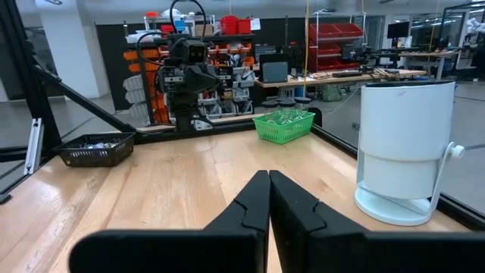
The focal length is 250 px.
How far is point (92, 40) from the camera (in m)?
3.87
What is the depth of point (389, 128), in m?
0.31
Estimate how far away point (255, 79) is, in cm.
236.2
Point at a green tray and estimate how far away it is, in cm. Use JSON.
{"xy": [275, 133], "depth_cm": 65.0}
